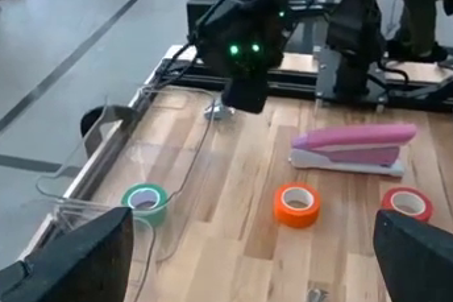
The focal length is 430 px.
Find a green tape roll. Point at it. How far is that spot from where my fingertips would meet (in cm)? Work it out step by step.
Where the fingertips would meet: pixel (256, 236), depth ≈ 11.0 cm
Green tape roll: pixel (145, 197), depth ≈ 59.8 cm
Forward = object depth - fingertip depth = 59.8 - 11.0 = 48.8 cm
Right of the fingertips ≈ -11.1 cm
Down from the fingertips ≈ 3.1 cm
Total distance = √(forward² + right² + down²) = √(48.8² + (-11.1)² + 3.1²) = 50.1 cm
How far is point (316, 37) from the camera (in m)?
2.71
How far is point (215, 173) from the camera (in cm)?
65.7
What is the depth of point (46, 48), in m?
3.12
